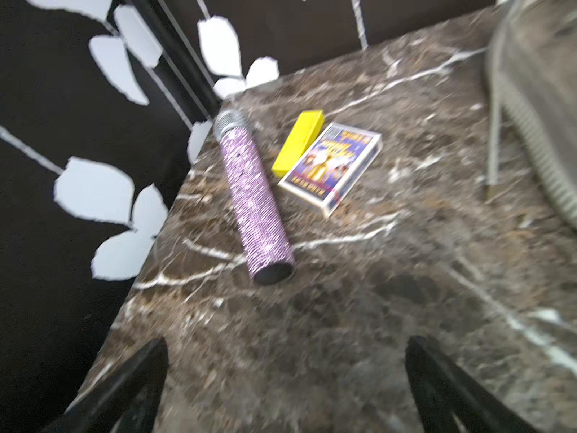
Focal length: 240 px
Operator: Is pixel (324, 236) nearer the camera than pixel (274, 150), or is it the reverse?
Robot: Pixel (324, 236), by the look of it.
Operator: Estimate the distance that separates pixel (462, 133) and pixel (237, 30).
Robot: Somewhere around 35.2 cm.
Operator: What distance separates pixel (38, 24) from the camera?
Robot: Somewhere near 25.2 cm.
Operator: Less than 50 cm between the lens and pixel (12, 322)? (yes/no)
Robot: Yes
Operator: Pixel (462, 133) closer than 40 cm to the lens? (yes/no)
Robot: Yes
